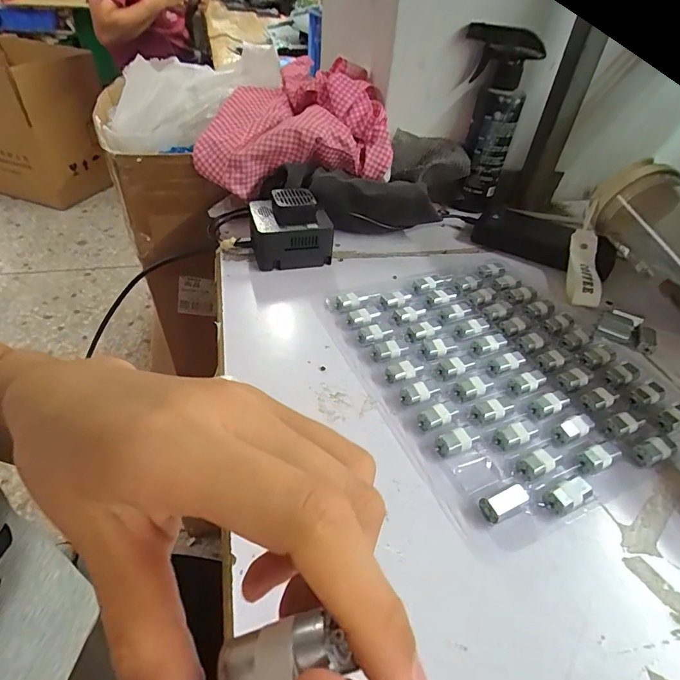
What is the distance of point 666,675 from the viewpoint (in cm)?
21.0

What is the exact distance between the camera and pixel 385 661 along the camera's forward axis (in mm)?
80

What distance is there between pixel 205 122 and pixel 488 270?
1.279ft

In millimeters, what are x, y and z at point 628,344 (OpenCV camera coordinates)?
(263, 4, 388)

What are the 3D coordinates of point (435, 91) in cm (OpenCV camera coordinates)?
(12.2, -31.8, 54.4)

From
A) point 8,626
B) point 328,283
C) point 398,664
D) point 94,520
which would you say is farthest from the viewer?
point 328,283

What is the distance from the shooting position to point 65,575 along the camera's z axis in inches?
9.56

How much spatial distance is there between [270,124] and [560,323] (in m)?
0.41

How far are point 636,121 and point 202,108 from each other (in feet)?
1.92

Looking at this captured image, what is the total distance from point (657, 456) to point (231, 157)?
0.48 meters

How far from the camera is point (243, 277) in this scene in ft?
1.42

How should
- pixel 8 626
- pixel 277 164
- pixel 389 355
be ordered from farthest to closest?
1. pixel 277 164
2. pixel 389 355
3. pixel 8 626

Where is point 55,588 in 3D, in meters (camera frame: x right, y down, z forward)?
(-0.158, 0.138, 0.236)

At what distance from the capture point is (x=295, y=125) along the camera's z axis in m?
0.48

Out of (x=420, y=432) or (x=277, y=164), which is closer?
(x=420, y=432)

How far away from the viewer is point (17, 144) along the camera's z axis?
1724mm

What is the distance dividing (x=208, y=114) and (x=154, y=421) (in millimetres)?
545

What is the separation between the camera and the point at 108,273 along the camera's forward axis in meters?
1.62

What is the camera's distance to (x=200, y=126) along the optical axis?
0.54m

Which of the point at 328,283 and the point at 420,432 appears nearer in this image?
the point at 420,432

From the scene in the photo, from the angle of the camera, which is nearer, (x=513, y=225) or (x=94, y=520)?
(x=94, y=520)

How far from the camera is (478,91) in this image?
1.697 ft

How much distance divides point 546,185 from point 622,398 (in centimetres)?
40.7
